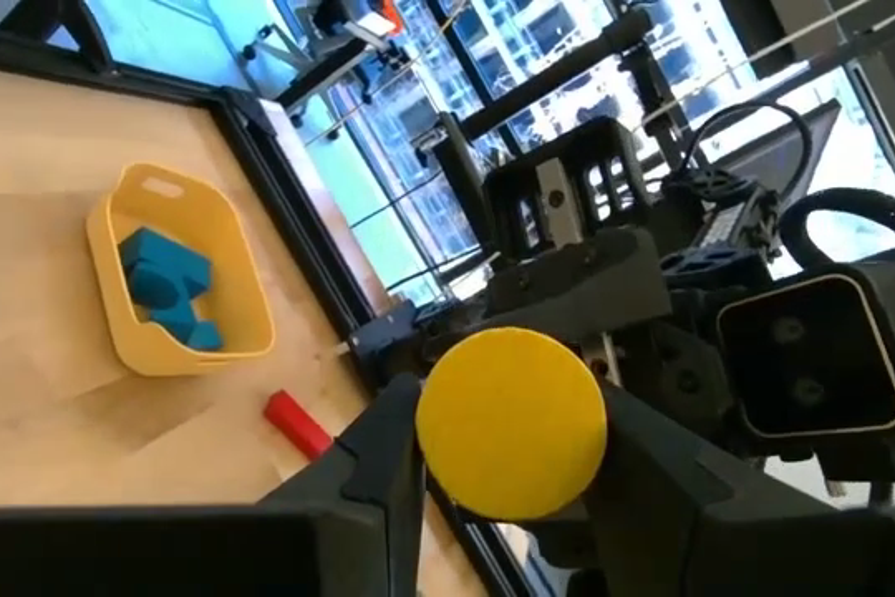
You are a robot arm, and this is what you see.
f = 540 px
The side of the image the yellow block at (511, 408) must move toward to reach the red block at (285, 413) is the left.
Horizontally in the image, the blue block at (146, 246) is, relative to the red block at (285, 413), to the left.
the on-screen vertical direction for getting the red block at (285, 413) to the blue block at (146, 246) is up
